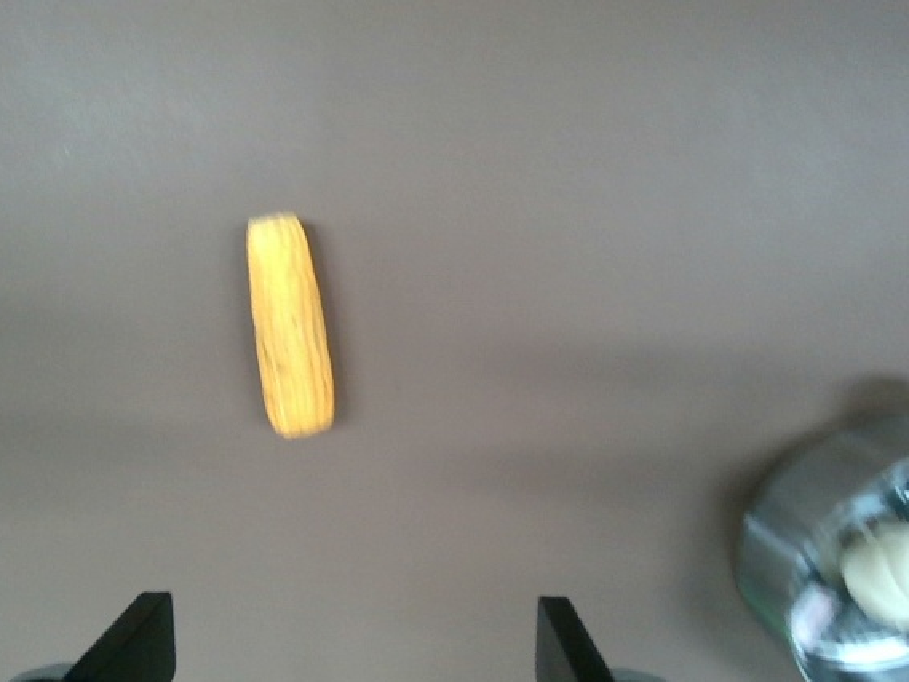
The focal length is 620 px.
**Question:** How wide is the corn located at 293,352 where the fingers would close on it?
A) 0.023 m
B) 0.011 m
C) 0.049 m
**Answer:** C) 0.049 m

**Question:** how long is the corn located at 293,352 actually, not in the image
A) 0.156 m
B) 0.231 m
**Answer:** A) 0.156 m

